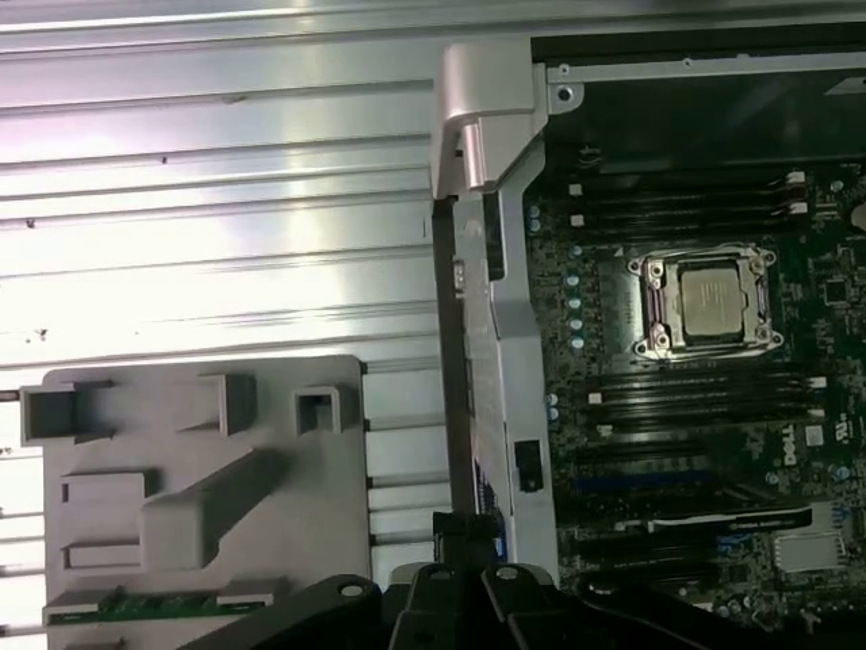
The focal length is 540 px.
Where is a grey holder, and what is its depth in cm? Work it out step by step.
Position in the image: (203, 461)
Edges: (43, 513), (366, 496)
Size in the image = sqrt((366 - 43)^2 + (513 - 496)^2) = 323 px
Physical size ≈ 21.8 cm
Distance = focal length * physical size / size in the image = 540 * 21.8 / 323 = 36.4 cm
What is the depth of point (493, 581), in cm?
11.2
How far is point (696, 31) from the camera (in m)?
0.212
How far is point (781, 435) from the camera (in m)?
0.361
